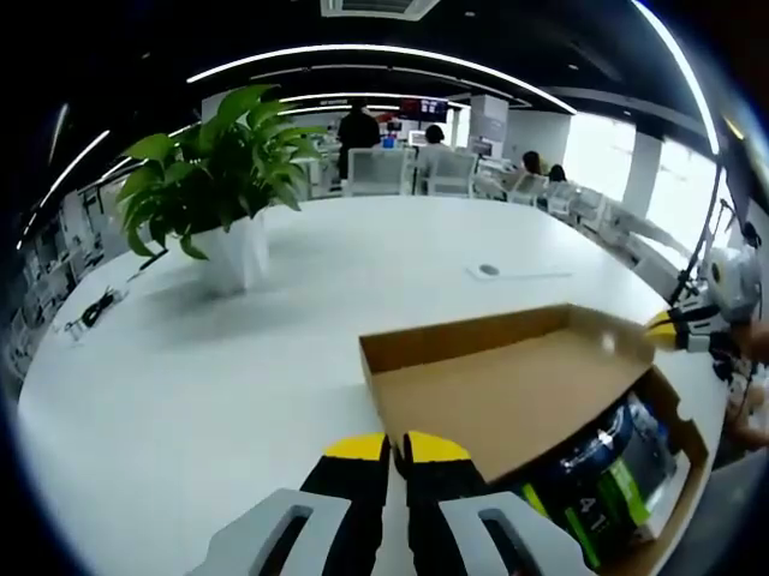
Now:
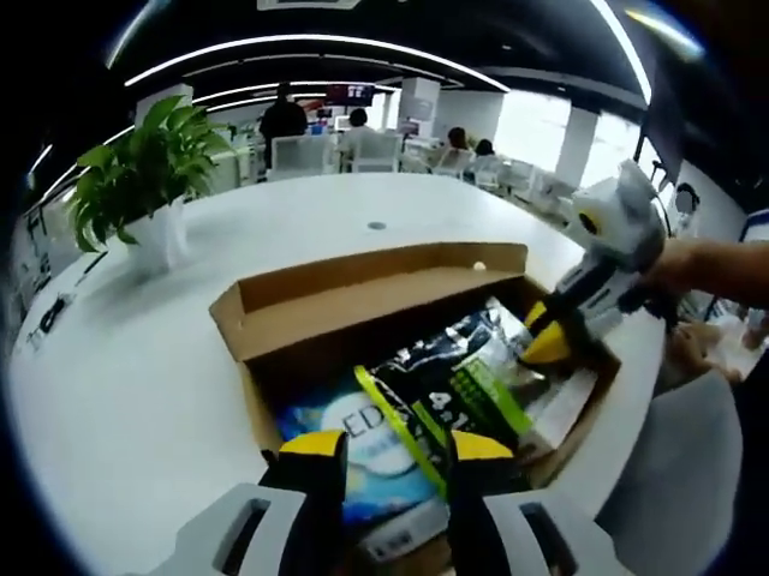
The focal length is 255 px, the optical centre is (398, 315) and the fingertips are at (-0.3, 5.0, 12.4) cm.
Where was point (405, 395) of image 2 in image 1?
[561, 502]
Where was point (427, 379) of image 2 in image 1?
[580, 485]
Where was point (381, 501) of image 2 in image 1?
out of view
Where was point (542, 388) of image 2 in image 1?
[660, 481]
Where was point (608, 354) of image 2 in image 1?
[702, 444]
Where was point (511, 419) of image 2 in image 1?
[634, 514]
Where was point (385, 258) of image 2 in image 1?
[516, 322]
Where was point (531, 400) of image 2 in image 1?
[650, 493]
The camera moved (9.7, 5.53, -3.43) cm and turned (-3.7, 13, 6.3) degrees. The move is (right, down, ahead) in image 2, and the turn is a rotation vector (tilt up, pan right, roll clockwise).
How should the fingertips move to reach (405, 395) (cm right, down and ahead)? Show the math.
In image 1: (561, 502)
Lens distortion: too large to triangulate
Depth ≈ 18.5 cm
Right of the camera ≈ 0.5 cm
Down from the camera ≈ 6.0 cm
From the fingertips = (right, down, depth) − fingertips = (0.5, 6.0, 18.5) − (-0.3, 5.0, 12.4) = (0.8, 1.0, 6.1) cm
Between the fingers? no
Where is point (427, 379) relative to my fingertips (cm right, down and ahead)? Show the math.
In image 1: (580, 485)
Lens distortion: too large to triangulate
Depth ≈ 19.4 cm
Right of the camera = (x − centre x) × depth ÷ focal length = (427 − 398) × 19.4 ÷ 255 = 2.2 cm
Down from the camera = (y − centre y) × depth ÷ focal length = (379 − 315) × 19.4 ÷ 255 = 4.9 cm
From the fingertips = (right, down, depth) − fingertips = (2.2, 4.9, 19.4) − (-0.3, 5.0, 12.4) = (2.5, -0.1, 7.0) cm
Between the fingers? no
